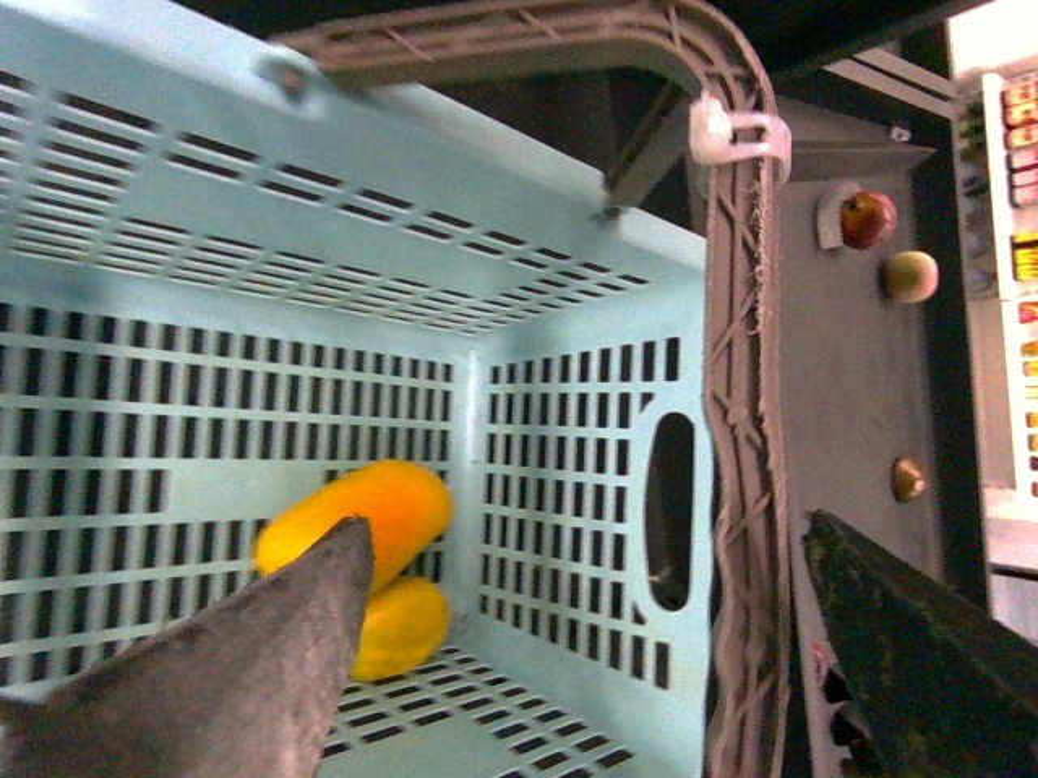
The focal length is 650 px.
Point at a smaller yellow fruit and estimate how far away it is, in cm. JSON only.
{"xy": [409, 615], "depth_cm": 37.2}
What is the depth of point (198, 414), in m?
0.331
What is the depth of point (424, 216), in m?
0.246
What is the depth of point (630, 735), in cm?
33.2
